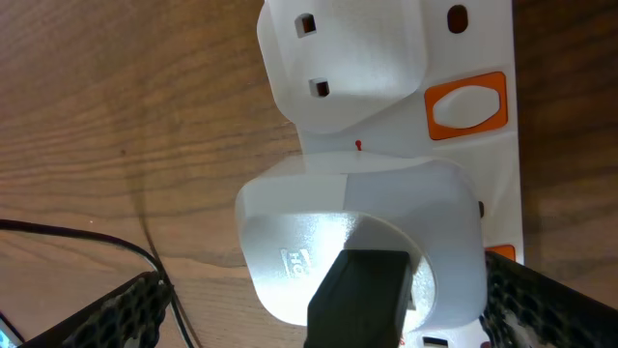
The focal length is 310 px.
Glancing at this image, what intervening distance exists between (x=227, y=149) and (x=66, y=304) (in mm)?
286

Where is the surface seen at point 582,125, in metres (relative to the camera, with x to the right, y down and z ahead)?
(0.085, -0.015, 0.095)

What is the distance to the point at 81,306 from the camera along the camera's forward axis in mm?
294

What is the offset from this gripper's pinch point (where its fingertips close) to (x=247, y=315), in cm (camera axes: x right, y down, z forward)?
(-3.6, 5.5, 10.1)

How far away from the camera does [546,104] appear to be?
97 millimetres

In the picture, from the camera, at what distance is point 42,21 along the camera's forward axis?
0.569ft

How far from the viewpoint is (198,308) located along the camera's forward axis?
0.21 meters

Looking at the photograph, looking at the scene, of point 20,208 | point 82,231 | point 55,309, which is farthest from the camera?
point 55,309

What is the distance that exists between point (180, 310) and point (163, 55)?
0.17 metres

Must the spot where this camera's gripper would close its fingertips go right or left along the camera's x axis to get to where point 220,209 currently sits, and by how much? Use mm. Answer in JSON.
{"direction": "left", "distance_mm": 46}

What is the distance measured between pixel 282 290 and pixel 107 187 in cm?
17.2

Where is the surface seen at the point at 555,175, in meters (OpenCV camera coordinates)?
(0.083, 0.001, 0.103)

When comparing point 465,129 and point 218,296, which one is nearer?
point 465,129

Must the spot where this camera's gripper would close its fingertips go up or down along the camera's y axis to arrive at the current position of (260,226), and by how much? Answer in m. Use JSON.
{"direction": "up", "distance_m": 0.020}

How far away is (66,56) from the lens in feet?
0.58

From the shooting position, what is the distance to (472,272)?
7.1 centimetres

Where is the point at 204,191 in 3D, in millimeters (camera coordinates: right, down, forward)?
(-56, 11, 171)

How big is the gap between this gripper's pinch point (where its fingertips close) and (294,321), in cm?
1.1

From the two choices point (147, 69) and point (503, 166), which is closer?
point (503, 166)

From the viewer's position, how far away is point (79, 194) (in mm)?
223

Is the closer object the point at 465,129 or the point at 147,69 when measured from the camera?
the point at 465,129

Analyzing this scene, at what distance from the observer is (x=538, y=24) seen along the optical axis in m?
0.09

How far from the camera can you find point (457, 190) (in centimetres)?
7.2

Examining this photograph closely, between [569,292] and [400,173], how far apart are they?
41 mm

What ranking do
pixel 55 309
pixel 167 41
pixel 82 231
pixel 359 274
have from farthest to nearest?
1. pixel 55 309
2. pixel 82 231
3. pixel 167 41
4. pixel 359 274

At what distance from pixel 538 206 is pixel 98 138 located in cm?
22.7

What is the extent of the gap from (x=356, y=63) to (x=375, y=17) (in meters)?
0.01
